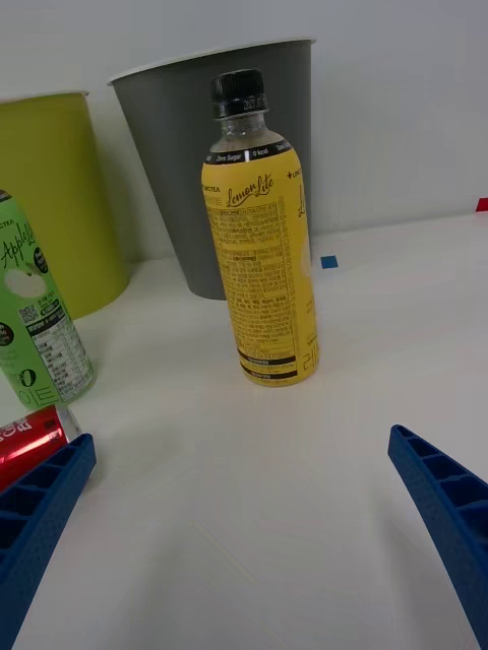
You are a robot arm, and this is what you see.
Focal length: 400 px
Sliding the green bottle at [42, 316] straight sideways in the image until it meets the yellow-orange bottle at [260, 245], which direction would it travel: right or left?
right
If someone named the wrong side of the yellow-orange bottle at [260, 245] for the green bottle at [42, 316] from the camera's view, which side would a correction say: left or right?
left
